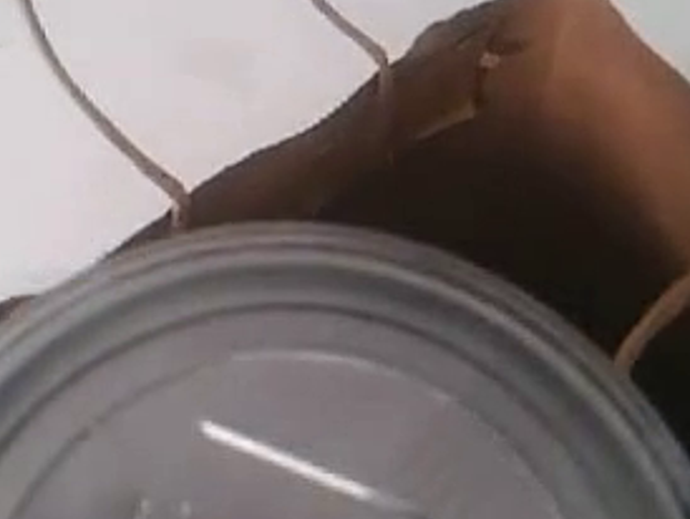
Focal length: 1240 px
1. Which is further into the scene, the surface at <328, 497> or the surface at <295, 44>?
the surface at <295, 44>
2. Which is further into the scene, the surface at <663, 222> or the surface at <308, 49>?
the surface at <308, 49>
3. What is the true 3D distance from the surface at <295, 44> to the surface at <1, 152>? Use m.
roughly 0.169 metres
4. If I'm looking through this camera, how far away is the surface at <1, 152>? Use m.
roughly 0.636 metres
5. depth of the surface at <119, 235>
Use m.
roughly 0.612 metres
6. I need to know: is the surface at <366, 51> over 0.28 metres from the camera? Yes or no?
yes
